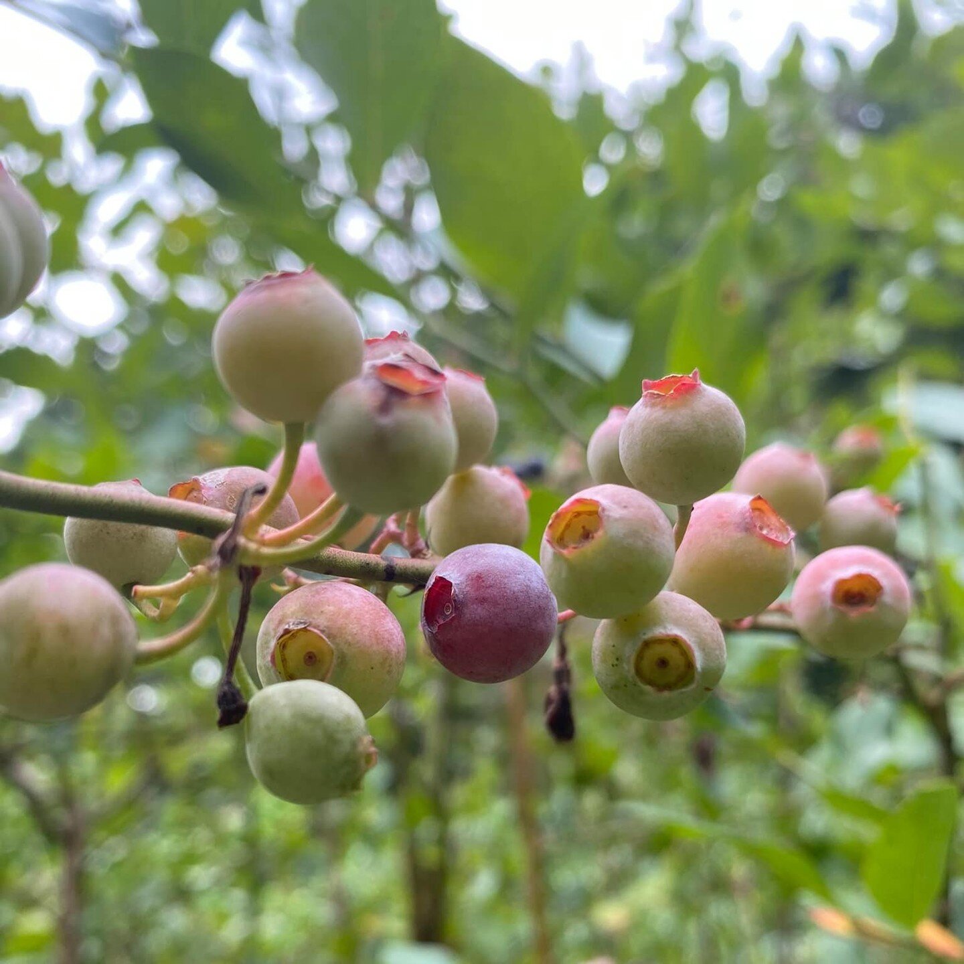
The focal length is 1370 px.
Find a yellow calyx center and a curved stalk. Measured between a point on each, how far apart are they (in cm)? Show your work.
Yellow calyx center: at (664, 663), depth ≈ 12.6 cm
Curved stalk: at (282, 479), depth ≈ 11.4 cm
Difference across the image ≈ 3.8 cm
Depth difference = 12.6 - 11.4 = 1.2 cm
Distance = √(difference across the image² + depth difference²) = √(3.8² + 1.2²) = 4.0 cm
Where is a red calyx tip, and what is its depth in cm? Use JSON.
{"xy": [409, 377], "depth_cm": 10.8}
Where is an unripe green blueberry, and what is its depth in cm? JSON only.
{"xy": [286, 345], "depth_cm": 10.9}
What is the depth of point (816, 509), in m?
0.166
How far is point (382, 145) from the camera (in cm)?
22.4
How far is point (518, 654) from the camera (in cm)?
12.4
